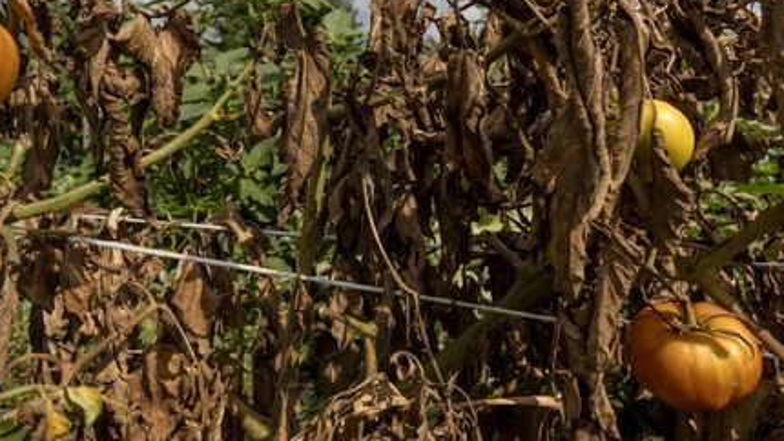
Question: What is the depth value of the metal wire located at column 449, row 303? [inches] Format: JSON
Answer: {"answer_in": 22}

